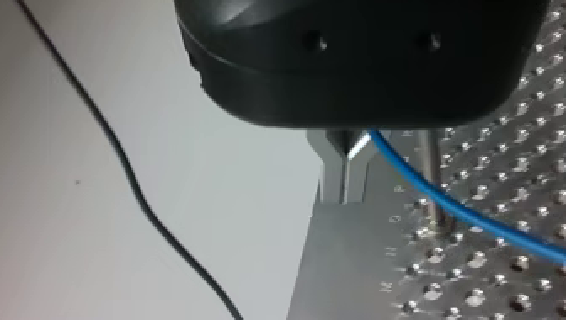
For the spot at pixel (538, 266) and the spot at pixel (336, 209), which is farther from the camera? The spot at pixel (336, 209).
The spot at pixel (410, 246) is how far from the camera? 27.2 cm.
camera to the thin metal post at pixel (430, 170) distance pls 23.1 cm.
